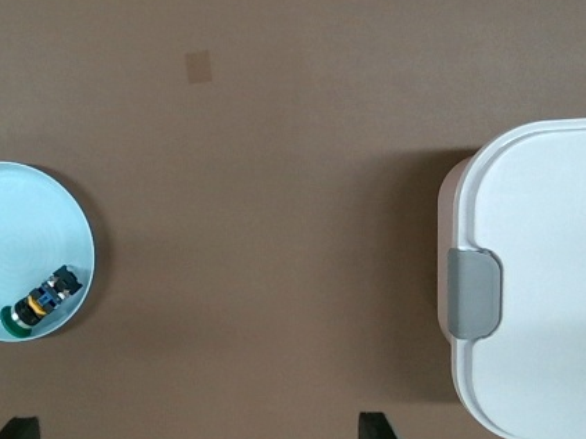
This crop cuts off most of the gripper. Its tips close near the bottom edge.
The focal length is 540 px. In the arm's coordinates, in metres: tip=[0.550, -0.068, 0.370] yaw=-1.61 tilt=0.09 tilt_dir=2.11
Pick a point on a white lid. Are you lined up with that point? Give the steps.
White lid: pixel (567, 201)
Where the gripper would land: (254, 231)
Gap right in the image ≈ 0.221 m
Gap up in the image ≈ 0.042 m
Image right, in the arm's axes = (cos(yaw), sin(yaw)) = (cos(-1.61), sin(-1.61)) = (-0.039, -0.999)
Image up, in the arm's axes = (-sin(yaw), cos(yaw)) = (0.999, -0.039)
Move = gap right × image right + gap up × image up = 0.221 × (-0.039, -0.999) + 0.042 × (0.999, -0.039) = (0.033, -0.222) m
New position = tip + move = (0.550, -0.068) + (0.033, -0.222) = (0.583, -0.290) m
Length of the move = √(0.033² + (-0.222)²) = 0.224 m
Lined up (within 0.02 m)? 0.224 ≥ 0.02, so no
